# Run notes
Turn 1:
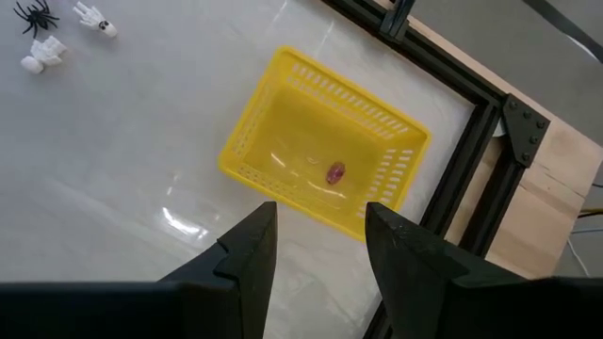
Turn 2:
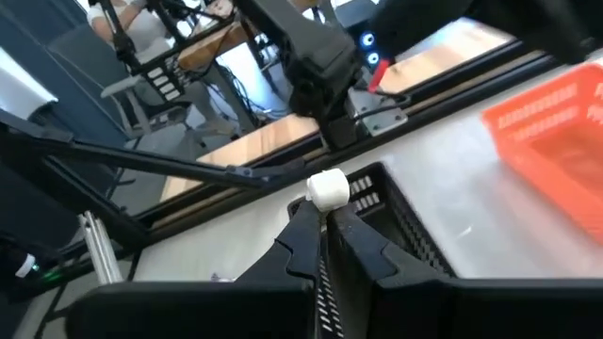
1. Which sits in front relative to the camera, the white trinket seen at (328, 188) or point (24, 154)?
white trinket seen at (328, 188)
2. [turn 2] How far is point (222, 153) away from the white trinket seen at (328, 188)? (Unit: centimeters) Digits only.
51.5
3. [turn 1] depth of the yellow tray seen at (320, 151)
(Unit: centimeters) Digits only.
30.5
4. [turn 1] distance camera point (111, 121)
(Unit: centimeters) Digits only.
27.2
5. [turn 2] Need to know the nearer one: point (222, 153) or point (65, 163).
point (65, 163)
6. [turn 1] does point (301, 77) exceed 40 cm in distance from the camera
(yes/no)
No
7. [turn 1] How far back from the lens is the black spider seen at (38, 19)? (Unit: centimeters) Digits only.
26.0
